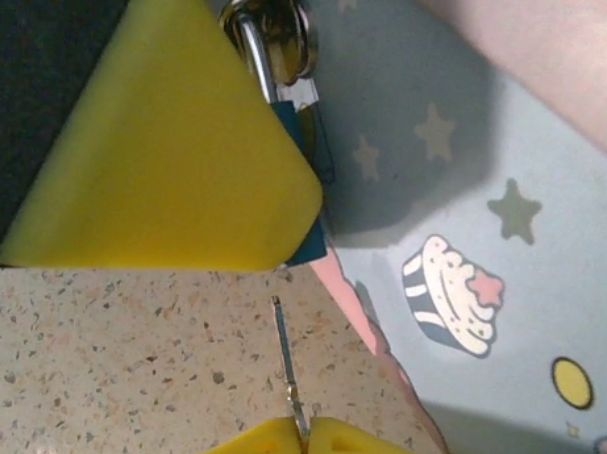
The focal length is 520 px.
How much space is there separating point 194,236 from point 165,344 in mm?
102

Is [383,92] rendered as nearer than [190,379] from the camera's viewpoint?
Yes

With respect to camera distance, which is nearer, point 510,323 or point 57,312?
point 510,323

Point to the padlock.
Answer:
[285, 115]

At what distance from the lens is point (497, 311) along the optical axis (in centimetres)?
6.3

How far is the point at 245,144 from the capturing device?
0.065m

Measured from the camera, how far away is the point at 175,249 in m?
0.064

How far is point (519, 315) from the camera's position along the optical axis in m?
0.060

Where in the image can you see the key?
(286, 349)

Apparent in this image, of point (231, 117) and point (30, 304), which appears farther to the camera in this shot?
point (30, 304)

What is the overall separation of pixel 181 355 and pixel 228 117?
110 millimetres

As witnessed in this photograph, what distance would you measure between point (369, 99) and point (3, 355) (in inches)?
6.09

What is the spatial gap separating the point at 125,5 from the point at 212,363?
0.118 meters

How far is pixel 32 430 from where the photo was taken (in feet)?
0.495

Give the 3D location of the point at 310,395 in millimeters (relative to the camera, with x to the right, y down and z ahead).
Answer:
(2, 47, 141)

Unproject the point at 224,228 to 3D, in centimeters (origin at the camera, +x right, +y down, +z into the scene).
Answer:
(-1.0, 0.0, 6.8)

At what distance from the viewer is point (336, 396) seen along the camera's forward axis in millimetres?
139

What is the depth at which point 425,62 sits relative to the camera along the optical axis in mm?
62

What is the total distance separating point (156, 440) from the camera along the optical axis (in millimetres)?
142
